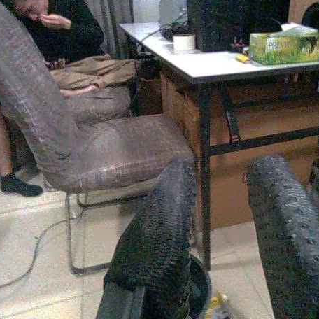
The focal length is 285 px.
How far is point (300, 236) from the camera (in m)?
0.061
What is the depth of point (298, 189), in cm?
7.5
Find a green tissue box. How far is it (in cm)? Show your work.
Pixel: (288, 45)
Endpoints: (287, 30), (290, 63)
Span in pixels = sqrt((290 - 287)**2 + (63 - 30)**2) = 33 px
Real span ~ 8.4 cm
Distance from the camera = focal length * real span / span in pixels = 285 * 8.4 / 33 = 72.5 cm
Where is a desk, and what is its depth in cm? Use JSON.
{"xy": [251, 63], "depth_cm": 75.8}
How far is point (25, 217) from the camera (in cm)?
120.3
